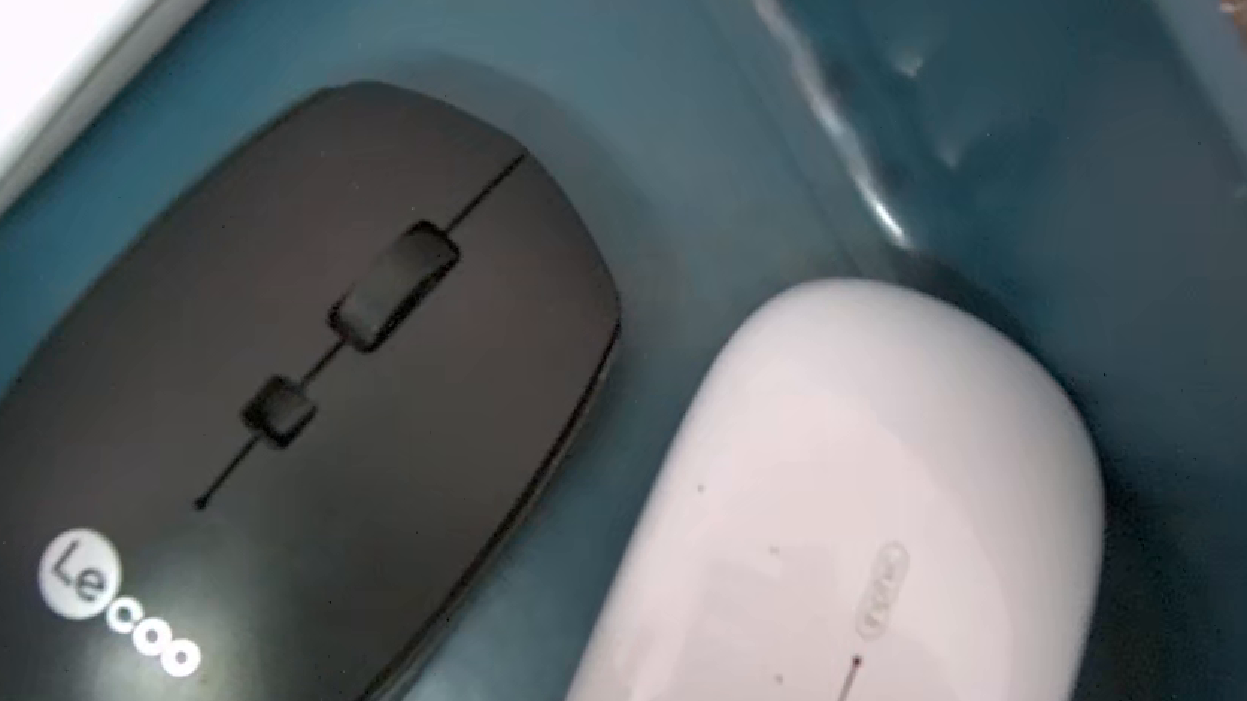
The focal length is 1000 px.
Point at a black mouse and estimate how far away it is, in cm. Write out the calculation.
Position in the image: (260, 461)
Edge pixels: (61, 320), (463, 594)
Size in pixels = √((463 − 61)² + (594 − 320)²) = 486 px
True size ≈ 5.7 cm
Depth = focal length × true size ÷ size in pixels = 1000 × 5.7 ÷ 486 = 11.7 cm
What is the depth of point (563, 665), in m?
0.148
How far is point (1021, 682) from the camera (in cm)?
12.2
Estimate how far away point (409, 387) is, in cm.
12.2
